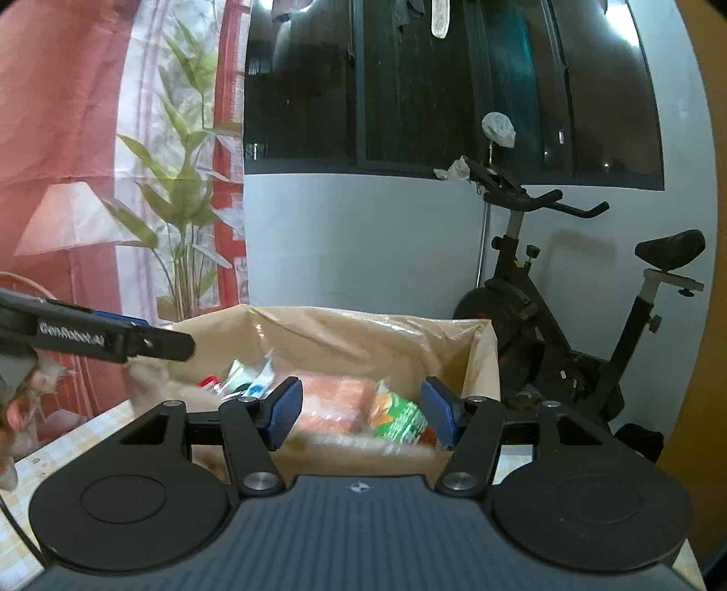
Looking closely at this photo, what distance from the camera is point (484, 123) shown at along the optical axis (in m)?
1.464

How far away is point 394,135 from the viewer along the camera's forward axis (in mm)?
1444

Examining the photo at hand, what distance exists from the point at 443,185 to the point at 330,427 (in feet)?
4.712

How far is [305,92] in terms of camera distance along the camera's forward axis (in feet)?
4.106

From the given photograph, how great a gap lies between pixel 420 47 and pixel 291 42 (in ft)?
2.279

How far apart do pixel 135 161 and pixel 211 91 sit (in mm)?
288

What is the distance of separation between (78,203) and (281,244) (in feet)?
2.564

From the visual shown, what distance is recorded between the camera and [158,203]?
61.2 cm

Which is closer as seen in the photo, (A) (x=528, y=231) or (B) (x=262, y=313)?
(B) (x=262, y=313)

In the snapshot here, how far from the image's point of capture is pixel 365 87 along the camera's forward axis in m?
1.337

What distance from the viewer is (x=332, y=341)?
37.3 cm

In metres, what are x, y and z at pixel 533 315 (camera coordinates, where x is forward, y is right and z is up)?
(1.094, 0.617, -0.050)

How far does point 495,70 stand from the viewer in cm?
149.6

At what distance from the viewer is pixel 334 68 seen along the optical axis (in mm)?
1268

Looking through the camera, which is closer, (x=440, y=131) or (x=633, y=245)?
(x=633, y=245)

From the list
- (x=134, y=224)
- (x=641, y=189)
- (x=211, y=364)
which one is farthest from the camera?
(x=641, y=189)

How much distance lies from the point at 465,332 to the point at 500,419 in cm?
24.1

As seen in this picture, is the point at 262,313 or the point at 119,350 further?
the point at 262,313

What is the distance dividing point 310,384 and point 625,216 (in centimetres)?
124.7

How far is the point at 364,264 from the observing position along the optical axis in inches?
53.21

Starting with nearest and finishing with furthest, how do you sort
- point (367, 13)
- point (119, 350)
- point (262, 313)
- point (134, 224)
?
point (119, 350) < point (262, 313) < point (134, 224) < point (367, 13)

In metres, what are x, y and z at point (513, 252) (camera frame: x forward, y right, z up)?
(1.156, 0.566, 0.177)

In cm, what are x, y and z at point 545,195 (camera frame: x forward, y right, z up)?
(80.6, 51.3, 29.1)
